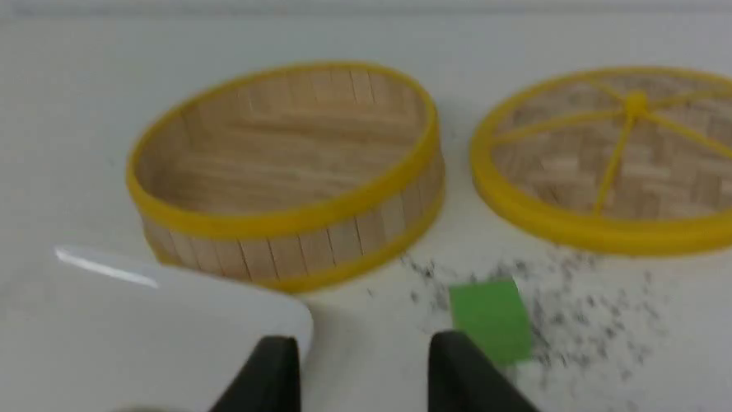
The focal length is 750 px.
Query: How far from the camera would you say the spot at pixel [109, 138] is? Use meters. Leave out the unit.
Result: 0.688
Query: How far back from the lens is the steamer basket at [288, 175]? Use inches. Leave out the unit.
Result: 21.3
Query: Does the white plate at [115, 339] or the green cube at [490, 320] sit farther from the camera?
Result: white plate
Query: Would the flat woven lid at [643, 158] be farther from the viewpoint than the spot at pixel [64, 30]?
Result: No.
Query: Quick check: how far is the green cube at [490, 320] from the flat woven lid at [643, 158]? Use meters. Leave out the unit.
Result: 0.175
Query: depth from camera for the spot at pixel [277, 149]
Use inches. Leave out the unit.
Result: 22.7
